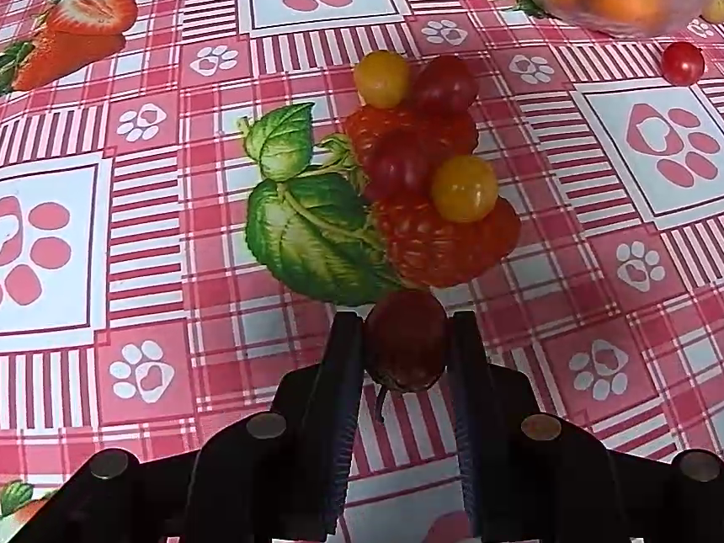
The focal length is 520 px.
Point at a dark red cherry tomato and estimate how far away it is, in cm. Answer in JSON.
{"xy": [405, 349], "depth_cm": 11.2}
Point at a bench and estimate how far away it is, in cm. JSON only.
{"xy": [695, 259], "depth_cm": 16.3}
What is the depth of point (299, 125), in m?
0.180
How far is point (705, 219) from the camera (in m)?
0.174
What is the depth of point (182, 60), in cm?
19.4
